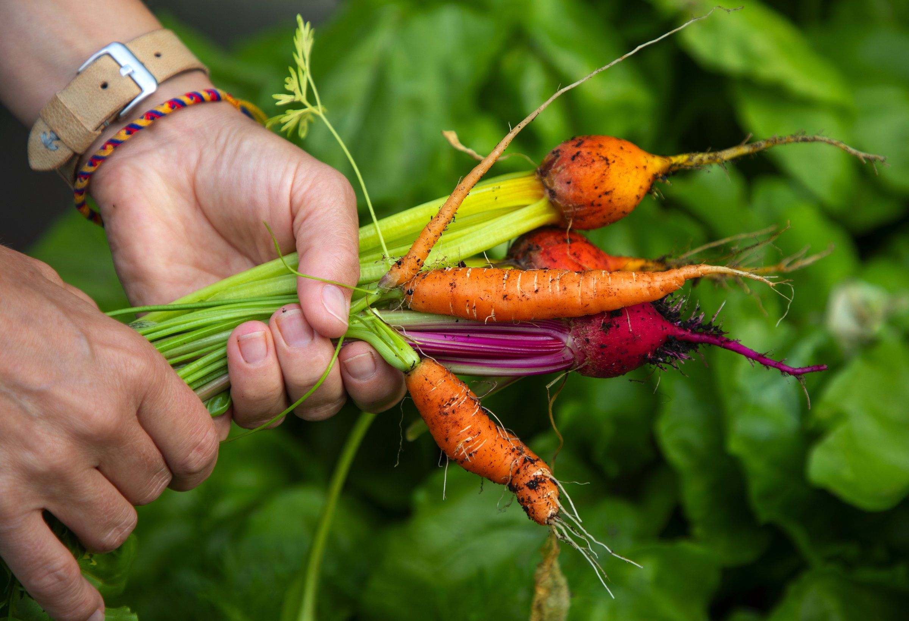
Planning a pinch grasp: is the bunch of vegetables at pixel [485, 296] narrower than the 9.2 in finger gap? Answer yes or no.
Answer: yes
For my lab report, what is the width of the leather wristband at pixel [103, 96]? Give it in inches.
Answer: 0.8 in
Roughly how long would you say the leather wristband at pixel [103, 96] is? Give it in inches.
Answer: 2.5 in
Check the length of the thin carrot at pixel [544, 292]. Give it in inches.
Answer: 4.4 in
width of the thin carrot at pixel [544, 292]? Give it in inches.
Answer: 0.6 in
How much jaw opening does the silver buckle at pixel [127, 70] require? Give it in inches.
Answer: 0.9 in
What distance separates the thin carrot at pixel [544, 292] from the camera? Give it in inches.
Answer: 7.9 in
